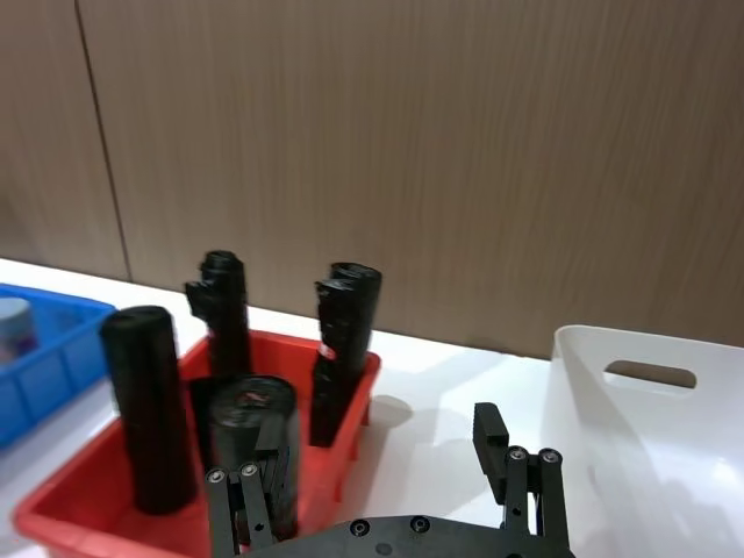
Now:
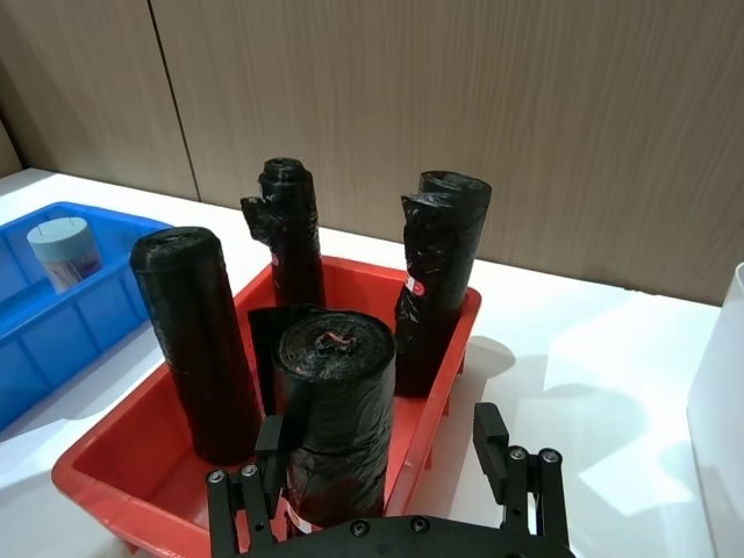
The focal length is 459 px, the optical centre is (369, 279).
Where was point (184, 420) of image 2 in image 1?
[126, 475]
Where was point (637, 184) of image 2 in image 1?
[500, 270]
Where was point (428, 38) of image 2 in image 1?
[338, 157]
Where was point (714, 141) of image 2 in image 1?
[547, 240]
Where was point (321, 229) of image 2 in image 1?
[249, 308]
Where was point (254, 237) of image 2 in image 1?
[193, 315]
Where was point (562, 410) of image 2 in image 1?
[447, 451]
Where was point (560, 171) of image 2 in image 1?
[444, 260]
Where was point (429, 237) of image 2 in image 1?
[337, 313]
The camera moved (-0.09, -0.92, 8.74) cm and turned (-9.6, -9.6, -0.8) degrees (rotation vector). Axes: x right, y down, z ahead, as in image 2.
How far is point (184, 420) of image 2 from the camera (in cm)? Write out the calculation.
Same point in image 1: (126, 475)
Lens distortion: small
Without the rotation = (126, 475) rotated by (9.6, 9.6, 0.8) degrees = (225, 377)
Shift in y = 377 - 420 = -43 px
Pixels from centre = 377 - 279 = 98 px
Depth = (focal length * move down - pixels from centre * move ahead) / shift = (459 * (-0.92) - 98 * 8.74) / (-43) = (-422.28 - 856.52) / (-43) = -1278.8 / (-43) = 29.7 cm
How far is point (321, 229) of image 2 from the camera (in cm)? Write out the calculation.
Same point in image 1: (249, 308)
Lens distortion: small
Without the rotation = (249, 308) rotated by (9.6, 9.6, 0.8) degrees = (328, 230)
Shift in x = 328 - 321 = 7 px, too small to triangulate
Depth: about 60.1 cm
